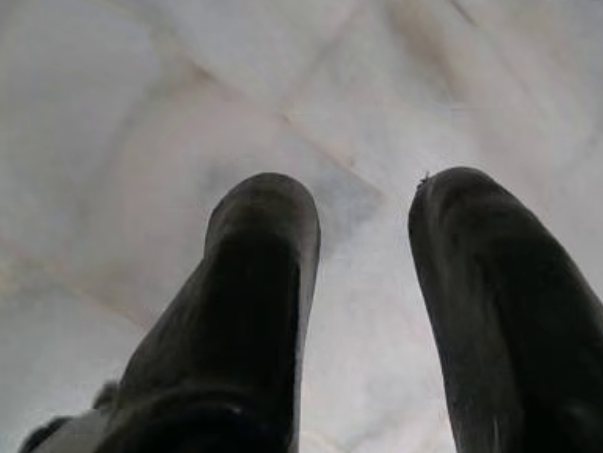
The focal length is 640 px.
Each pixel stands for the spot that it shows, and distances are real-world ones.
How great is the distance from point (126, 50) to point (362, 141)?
24.9 cm

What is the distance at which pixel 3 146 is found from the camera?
63.5cm

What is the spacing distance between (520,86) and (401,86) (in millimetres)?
129

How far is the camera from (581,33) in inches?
26.19

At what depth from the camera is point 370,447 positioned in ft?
2.086

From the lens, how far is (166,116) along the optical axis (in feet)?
2.106

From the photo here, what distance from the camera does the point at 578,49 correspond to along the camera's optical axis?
66.5 cm

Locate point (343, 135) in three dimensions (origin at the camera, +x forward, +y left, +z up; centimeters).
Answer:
(64.8, -4.3, 9.3)

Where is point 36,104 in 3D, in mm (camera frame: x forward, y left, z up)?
(638, 258, 118)

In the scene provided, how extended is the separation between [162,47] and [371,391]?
15.95 inches

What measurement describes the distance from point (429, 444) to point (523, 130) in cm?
34.7

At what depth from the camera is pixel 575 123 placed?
2.174 ft

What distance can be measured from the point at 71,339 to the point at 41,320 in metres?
0.034

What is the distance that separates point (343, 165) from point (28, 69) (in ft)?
1.048

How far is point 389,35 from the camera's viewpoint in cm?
65.4

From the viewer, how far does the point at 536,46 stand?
66.2cm

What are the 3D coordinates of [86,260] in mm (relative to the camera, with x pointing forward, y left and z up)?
(633, 212, -35)

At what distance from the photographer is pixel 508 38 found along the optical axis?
0.660 metres
